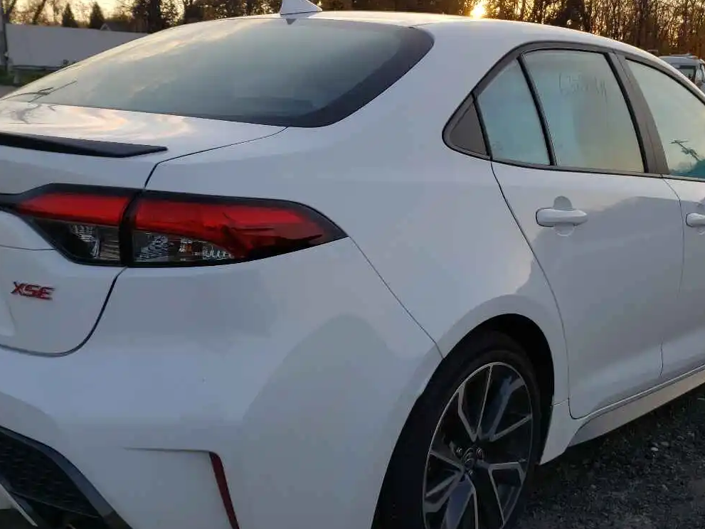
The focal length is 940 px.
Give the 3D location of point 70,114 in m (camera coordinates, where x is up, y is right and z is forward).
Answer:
(0.42, -0.79, 2.64)

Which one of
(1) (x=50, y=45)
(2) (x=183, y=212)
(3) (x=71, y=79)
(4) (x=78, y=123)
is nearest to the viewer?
(2) (x=183, y=212)

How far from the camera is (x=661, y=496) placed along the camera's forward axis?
3509 millimetres

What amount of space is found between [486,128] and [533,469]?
3.66ft

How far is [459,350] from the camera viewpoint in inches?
101

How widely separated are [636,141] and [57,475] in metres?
2.42

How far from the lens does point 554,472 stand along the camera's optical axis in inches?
145

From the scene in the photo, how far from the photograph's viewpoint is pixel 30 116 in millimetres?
2601

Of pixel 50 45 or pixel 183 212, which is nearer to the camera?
pixel 183 212

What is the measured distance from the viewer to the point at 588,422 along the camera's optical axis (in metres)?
3.27

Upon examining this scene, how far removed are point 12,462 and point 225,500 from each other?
515 millimetres

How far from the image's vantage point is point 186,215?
6.70 ft

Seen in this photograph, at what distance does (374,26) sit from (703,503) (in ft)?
6.88

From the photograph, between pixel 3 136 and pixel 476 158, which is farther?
pixel 476 158

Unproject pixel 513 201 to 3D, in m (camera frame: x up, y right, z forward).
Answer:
(0.18, 0.47, 2.78)

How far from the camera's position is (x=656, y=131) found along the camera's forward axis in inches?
145

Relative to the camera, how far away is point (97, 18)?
226 feet

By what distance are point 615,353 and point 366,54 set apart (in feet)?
4.45

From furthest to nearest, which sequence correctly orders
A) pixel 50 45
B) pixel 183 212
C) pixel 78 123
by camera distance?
pixel 50 45, pixel 78 123, pixel 183 212

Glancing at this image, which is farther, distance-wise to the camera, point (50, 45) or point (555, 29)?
point (50, 45)

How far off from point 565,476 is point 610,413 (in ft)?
1.36

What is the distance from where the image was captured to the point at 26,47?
47.9 metres

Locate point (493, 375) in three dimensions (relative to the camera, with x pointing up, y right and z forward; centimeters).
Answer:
(-33, 41, 275)
